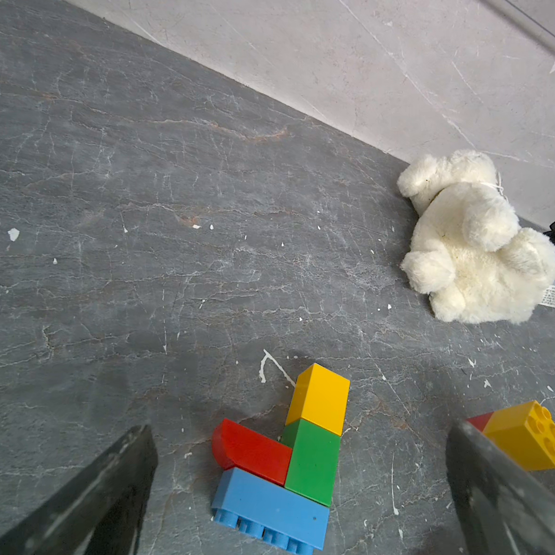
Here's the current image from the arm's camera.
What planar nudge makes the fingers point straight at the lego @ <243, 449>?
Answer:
34mm left; 86mm down
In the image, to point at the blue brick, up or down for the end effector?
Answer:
down
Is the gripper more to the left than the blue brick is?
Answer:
no
